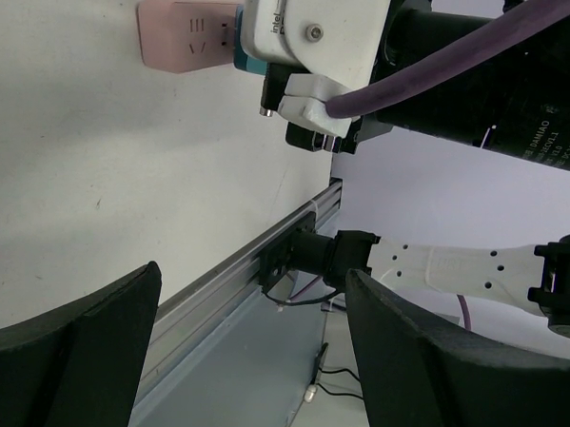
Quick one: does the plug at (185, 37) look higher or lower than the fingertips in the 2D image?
higher
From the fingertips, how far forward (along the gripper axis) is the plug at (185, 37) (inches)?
about 6.9 inches
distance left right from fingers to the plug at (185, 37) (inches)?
left: 2.0 inches
